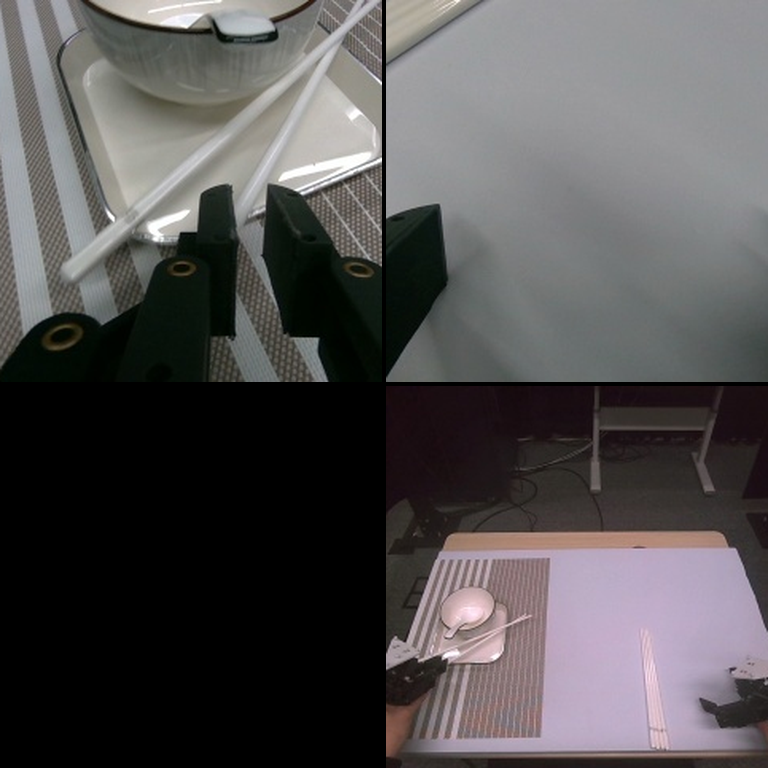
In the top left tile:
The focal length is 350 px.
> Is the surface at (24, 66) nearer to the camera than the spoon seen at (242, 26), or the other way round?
the spoon seen at (242, 26)
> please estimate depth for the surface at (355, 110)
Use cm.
approximately 18.4cm
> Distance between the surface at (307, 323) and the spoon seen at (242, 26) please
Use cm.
approximately 7.9cm
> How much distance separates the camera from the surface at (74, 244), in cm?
approximately 15.1cm
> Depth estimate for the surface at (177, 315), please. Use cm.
approximately 5.7cm
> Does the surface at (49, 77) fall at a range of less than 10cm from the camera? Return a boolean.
false
